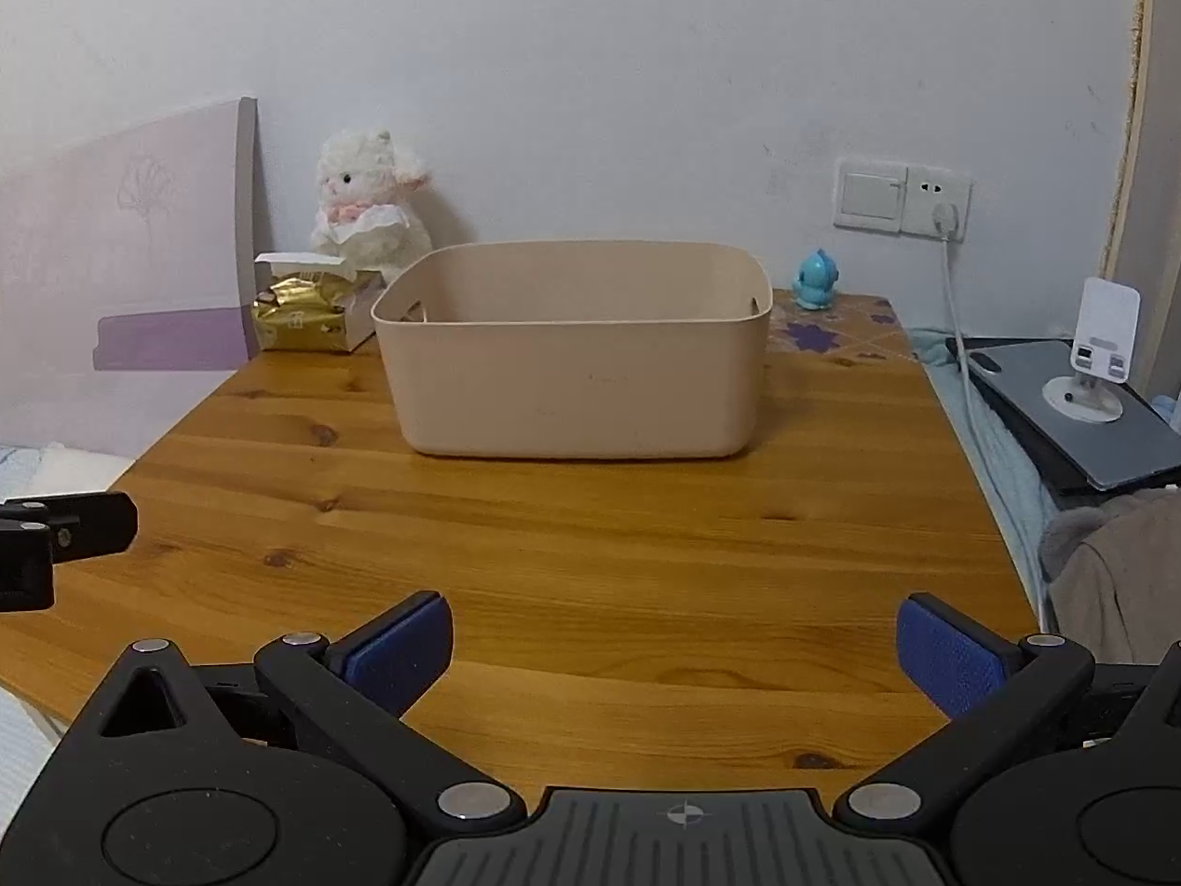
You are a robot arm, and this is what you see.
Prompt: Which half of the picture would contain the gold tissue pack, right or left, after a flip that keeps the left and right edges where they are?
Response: Left

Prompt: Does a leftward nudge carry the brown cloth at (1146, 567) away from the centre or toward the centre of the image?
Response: Toward the centre

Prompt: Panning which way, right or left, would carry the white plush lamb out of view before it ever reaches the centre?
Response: Right

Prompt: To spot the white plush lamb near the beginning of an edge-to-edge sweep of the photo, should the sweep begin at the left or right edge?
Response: Left

